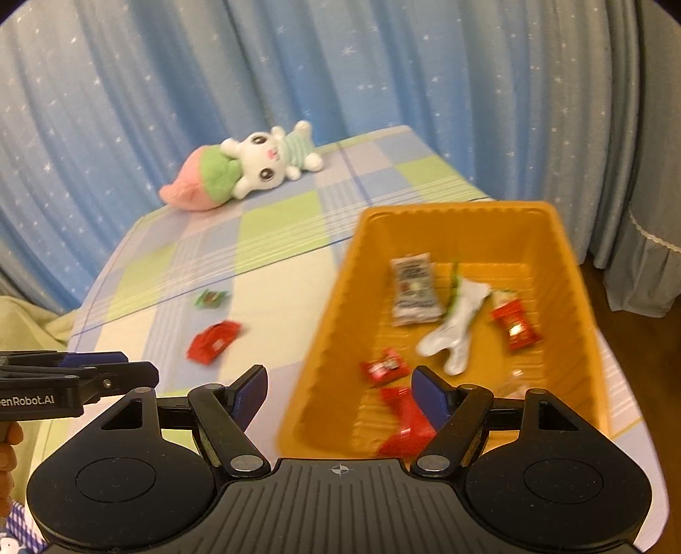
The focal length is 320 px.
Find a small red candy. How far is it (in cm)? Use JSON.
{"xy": [211, 341], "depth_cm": 34.2}
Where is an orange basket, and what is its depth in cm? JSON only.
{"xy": [507, 245], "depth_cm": 30.9}
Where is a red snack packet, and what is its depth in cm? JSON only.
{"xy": [415, 433], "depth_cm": 20.1}
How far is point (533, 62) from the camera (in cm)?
62.8
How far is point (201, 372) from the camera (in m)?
0.340
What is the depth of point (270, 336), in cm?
35.0
